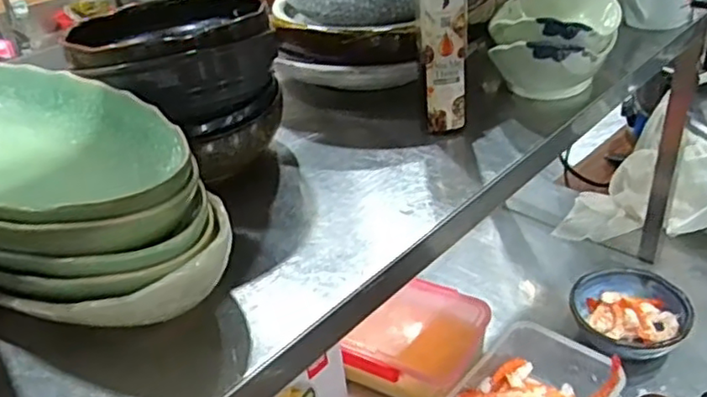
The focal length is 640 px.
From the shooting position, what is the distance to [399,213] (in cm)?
48.6

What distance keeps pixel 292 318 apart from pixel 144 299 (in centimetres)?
9.2

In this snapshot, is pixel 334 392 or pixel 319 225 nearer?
pixel 319 225

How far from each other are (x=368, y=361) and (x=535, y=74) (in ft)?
1.391

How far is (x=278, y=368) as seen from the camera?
1.295ft

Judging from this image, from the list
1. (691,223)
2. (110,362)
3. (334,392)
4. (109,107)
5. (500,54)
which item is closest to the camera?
(110,362)

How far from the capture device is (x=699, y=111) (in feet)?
3.747

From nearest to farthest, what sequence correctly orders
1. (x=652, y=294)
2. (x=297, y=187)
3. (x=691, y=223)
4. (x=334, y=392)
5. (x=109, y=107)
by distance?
(x=109, y=107)
(x=297, y=187)
(x=334, y=392)
(x=652, y=294)
(x=691, y=223)

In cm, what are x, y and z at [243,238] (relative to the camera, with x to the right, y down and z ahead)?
(-8.2, 3.0, 48.4)

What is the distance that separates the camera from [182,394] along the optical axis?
373 millimetres

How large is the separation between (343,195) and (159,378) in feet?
0.678

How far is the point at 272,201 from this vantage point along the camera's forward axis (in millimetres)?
533

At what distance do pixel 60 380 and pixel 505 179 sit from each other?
353 millimetres

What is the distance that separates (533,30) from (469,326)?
462mm

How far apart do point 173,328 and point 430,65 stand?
11.91 inches

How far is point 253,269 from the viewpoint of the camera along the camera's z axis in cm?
45.5

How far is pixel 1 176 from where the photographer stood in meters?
0.447

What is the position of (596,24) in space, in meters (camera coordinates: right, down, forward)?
(0.253, -0.181, 0.657)

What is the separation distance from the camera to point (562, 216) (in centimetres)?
114.6

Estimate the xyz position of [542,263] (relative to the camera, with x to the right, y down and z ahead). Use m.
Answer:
(0.320, 0.109, 1.065)

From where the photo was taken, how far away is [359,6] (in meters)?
0.616

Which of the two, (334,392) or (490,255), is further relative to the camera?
(490,255)

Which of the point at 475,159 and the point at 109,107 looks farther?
the point at 475,159
